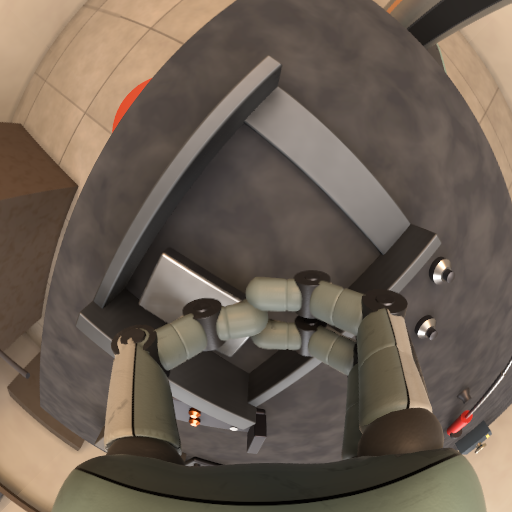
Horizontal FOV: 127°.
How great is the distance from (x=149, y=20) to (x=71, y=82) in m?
0.495

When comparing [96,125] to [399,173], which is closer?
[399,173]

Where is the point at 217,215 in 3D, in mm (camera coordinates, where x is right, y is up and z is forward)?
(-30, 31, 176)

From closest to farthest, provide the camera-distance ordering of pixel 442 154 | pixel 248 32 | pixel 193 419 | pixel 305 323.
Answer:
1. pixel 305 323
2. pixel 248 32
3. pixel 442 154
4. pixel 193 419

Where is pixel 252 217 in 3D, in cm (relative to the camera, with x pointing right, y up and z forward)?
(-0.3, 3.0, 17.6)

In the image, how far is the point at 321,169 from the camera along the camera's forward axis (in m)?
0.157

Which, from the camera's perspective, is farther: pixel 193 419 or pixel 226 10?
pixel 193 419

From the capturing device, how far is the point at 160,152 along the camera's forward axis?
0.159 meters

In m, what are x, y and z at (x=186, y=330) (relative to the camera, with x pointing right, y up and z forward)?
(-0.028, -0.030, 0.087)

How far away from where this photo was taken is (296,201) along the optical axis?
0.171 m

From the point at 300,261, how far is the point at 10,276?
1.260 metres

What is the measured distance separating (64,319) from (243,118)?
0.305 m

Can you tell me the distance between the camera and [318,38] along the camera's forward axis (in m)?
0.124

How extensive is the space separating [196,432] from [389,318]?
368 mm

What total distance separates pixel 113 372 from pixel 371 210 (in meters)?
0.191

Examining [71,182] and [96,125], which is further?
[71,182]

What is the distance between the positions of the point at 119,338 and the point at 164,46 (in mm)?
1143

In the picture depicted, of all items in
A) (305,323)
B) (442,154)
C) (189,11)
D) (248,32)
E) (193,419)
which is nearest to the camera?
(305,323)

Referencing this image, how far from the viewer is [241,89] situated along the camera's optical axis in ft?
0.357

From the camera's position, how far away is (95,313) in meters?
0.149

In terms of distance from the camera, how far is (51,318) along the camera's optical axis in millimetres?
218

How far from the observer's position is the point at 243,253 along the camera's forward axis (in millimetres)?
185

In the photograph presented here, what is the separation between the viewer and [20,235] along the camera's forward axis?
0.602 m
